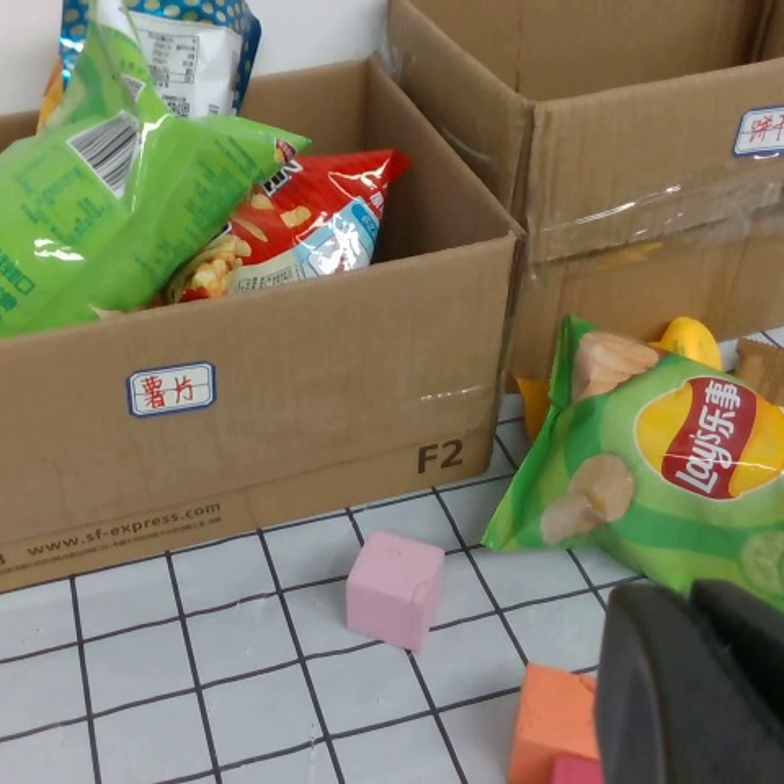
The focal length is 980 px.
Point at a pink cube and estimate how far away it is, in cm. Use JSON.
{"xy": [396, 579], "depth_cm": 43.9}
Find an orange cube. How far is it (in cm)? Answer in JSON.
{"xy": [554, 719], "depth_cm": 38.3}
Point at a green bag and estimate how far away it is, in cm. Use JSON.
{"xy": [79, 221], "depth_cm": 39.9}
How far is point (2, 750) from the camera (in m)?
0.423
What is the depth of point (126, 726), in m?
0.429
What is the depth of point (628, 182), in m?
0.487
